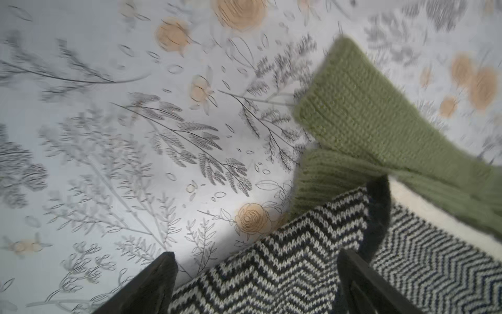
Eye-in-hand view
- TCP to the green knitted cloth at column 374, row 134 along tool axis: 9.2 centimeters
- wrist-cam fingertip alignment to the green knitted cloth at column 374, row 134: 11.1 centimeters right, 3.2 centimeters up
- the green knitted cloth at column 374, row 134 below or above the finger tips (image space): above
